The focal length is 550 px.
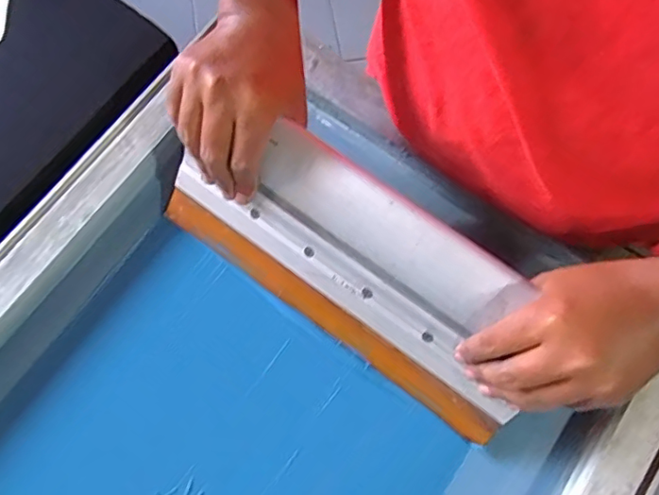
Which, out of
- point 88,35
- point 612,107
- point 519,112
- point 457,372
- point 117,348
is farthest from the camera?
point 88,35

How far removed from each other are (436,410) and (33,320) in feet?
1.032

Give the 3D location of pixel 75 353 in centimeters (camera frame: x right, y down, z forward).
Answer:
(-19.3, 8.1, 41.6)

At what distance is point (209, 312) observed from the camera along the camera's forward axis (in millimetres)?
429

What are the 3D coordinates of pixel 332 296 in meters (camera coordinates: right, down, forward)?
(0.002, 0.036, 0.400)

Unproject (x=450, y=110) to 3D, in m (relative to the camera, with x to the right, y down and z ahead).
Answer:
(0.082, -0.092, 0.368)

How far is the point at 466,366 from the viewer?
0.367 meters

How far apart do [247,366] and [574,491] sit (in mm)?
247

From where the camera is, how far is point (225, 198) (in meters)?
0.400

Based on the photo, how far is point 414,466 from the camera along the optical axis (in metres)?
0.397

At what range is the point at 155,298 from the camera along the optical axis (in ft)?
1.415

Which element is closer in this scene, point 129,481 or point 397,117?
point 129,481

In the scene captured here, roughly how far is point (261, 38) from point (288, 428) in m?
0.276

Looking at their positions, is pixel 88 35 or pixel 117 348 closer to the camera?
pixel 117 348

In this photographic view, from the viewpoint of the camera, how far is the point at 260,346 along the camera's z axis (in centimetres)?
42.3

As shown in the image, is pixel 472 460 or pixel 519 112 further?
pixel 472 460

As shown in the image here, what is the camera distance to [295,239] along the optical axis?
0.394 m

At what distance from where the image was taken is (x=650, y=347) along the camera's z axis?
31.3cm

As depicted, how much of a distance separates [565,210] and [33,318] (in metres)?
0.399

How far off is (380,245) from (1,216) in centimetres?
31.1

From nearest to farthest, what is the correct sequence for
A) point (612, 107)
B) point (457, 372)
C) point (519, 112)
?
point (612, 107) < point (519, 112) < point (457, 372)

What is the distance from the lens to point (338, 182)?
35.6 cm

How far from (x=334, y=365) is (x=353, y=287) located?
0.067m
